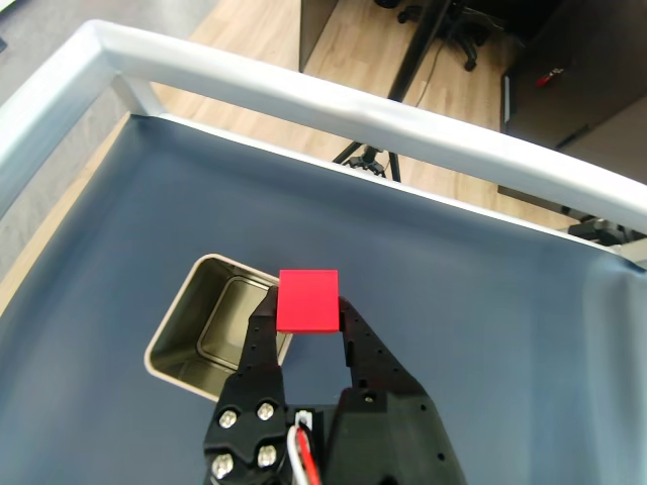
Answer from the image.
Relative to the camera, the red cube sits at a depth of 0.127 m.
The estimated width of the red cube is 0.031 m.
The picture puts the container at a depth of 0.210 m.
